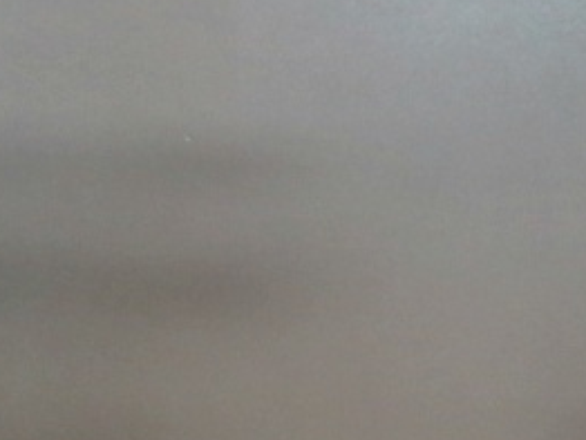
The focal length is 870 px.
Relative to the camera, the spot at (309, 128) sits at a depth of 63.6 centimeters.
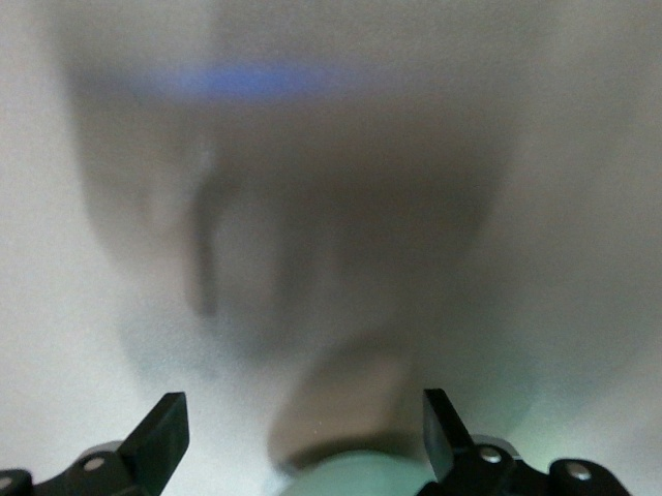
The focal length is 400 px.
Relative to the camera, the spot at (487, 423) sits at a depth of 21.4 centimeters.
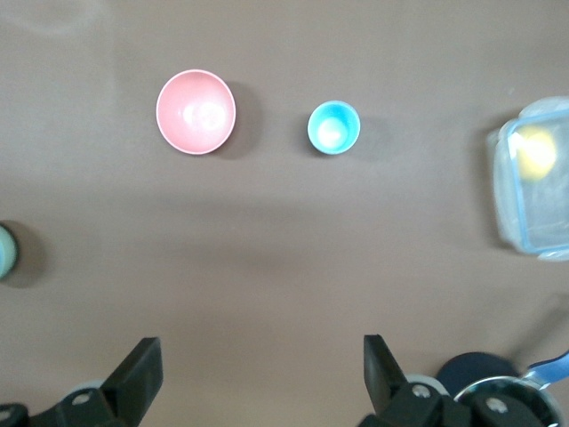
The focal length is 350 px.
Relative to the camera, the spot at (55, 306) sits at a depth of 69.3 centimeters.
